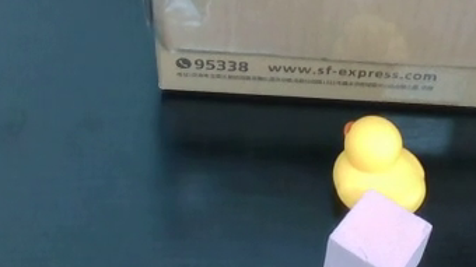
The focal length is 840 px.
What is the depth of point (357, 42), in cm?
46.0
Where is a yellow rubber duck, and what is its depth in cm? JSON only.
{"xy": [374, 162], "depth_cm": 43.8}
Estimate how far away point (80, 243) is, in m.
0.432
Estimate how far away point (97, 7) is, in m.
0.548
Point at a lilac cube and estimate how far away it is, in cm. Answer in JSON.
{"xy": [374, 248], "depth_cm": 40.0}
